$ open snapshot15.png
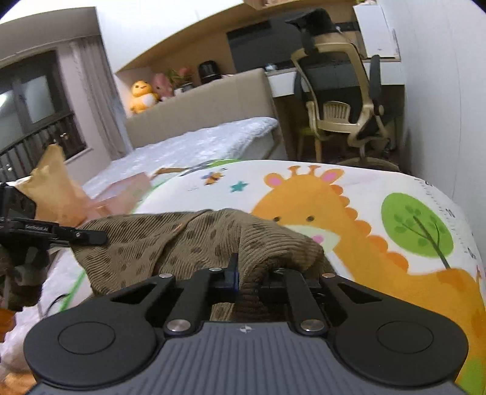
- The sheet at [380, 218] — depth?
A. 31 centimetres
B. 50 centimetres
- A
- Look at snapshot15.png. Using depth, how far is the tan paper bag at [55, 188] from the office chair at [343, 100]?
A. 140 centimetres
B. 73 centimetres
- A
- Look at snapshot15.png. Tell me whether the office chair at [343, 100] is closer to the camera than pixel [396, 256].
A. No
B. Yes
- A
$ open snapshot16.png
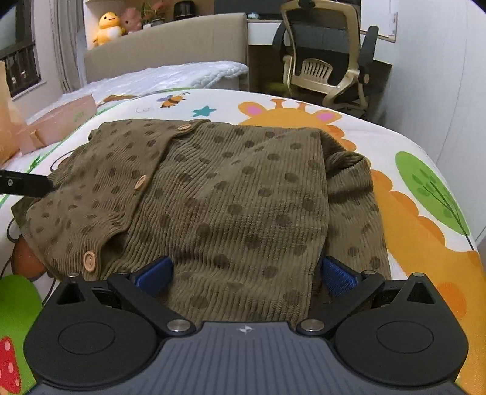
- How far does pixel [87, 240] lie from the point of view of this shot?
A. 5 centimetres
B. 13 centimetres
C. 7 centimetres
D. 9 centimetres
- B
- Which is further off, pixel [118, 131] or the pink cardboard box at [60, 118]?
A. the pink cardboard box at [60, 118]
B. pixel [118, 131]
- A
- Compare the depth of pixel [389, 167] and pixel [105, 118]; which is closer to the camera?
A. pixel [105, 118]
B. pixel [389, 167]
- B
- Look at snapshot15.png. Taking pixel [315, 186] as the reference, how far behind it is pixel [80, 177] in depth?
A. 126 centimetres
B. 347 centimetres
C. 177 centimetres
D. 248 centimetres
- C
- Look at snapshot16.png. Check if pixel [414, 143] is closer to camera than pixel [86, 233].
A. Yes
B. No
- B
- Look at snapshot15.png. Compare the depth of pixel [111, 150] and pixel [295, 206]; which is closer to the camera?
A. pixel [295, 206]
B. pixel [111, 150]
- A
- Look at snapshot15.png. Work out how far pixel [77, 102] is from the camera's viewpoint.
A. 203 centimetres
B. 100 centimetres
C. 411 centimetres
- A
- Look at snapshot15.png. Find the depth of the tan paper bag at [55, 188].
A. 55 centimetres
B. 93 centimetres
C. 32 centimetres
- A
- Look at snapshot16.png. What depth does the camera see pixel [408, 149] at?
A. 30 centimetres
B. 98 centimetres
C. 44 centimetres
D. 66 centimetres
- A
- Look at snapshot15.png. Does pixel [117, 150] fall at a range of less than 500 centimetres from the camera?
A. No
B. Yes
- B
